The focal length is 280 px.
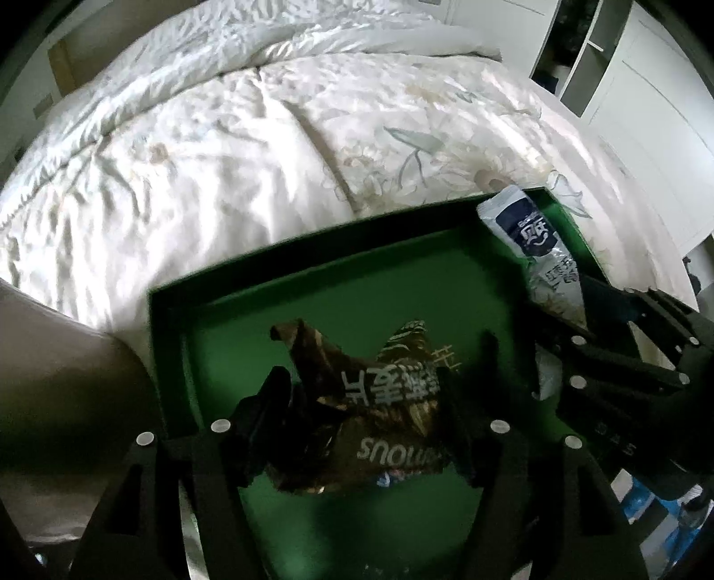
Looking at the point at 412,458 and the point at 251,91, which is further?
the point at 251,91

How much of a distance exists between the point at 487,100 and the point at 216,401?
0.516 metres

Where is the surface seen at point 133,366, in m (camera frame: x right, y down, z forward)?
(-0.142, 0.041, 0.127)

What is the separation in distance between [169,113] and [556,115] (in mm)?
645

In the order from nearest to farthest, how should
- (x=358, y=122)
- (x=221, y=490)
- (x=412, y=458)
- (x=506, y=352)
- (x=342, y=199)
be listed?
(x=221, y=490)
(x=412, y=458)
(x=506, y=352)
(x=342, y=199)
(x=358, y=122)

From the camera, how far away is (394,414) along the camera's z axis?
0.297 feet

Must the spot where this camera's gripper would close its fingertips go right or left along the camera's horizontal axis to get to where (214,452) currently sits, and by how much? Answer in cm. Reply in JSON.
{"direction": "left", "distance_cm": 4.0}

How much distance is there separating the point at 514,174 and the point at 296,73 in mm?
362

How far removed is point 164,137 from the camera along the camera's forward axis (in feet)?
0.738

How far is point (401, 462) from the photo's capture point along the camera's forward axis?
0.083 meters

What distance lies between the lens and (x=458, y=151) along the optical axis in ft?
0.750

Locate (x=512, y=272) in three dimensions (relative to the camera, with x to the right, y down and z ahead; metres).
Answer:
(0.111, -0.021, 0.176)

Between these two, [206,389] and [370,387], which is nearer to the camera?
[370,387]

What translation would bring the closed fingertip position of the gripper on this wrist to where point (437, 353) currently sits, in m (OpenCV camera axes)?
(0.045, -0.005, 0.019)

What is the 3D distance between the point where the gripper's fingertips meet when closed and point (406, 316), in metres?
0.046

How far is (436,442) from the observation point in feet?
0.287

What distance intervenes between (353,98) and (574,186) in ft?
0.919

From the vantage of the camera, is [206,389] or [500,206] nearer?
[206,389]

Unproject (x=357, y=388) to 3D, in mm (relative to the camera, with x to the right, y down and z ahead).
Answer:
(0, 30, 91)

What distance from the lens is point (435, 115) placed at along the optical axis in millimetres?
258

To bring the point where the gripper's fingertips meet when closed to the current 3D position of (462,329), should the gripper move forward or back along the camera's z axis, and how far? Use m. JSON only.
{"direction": "forward", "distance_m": 0.026}

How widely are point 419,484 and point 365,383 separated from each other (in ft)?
0.263

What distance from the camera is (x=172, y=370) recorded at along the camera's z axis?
4.72 inches

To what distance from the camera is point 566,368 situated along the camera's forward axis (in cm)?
9.7

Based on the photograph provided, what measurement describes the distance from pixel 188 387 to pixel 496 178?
29.3 centimetres

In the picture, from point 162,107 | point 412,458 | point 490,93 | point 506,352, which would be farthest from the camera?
point 490,93

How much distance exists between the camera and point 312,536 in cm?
10.4
